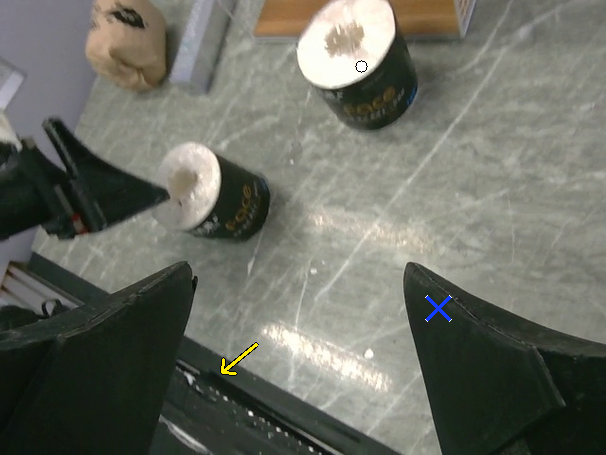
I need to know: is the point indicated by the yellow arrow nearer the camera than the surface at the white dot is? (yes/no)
no
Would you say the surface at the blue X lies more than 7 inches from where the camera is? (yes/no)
no
